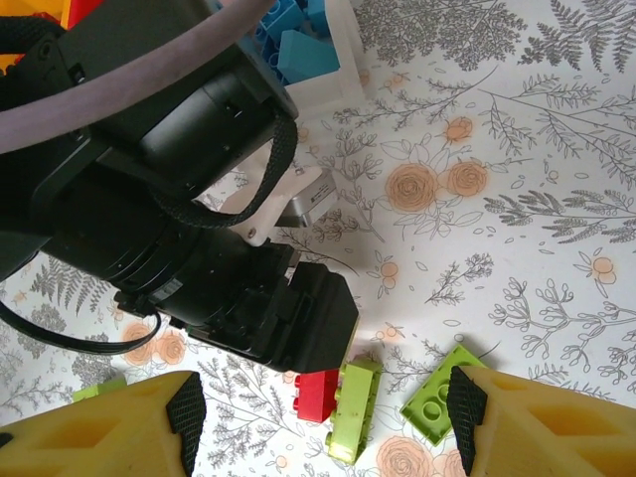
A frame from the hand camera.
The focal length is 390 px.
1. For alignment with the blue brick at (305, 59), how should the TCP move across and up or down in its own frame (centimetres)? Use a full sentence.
To face the blue brick at (305, 59) head-on, the hand should translate 1.1 centimeters to the left and 7.1 centimeters up.
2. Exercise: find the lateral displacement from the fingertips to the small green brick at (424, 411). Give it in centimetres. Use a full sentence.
The side-to-side move that centers the gripper on the small green brick at (424, 411) is 7.1 centimeters to the right.
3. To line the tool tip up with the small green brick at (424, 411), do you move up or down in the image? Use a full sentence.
Pointing the TCP at the small green brick at (424, 411) means moving it in the image down.
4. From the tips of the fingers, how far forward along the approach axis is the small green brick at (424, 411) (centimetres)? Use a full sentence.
Depth-wise, along the approach, the small green brick at (424, 411) lies in front of the fingers by 11.9 centimeters.
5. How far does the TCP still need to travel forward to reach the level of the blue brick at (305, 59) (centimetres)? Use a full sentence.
Projected onto the approach axis, the distance from the fingertips to the blue brick at (305, 59) comes to 26.4 centimeters.
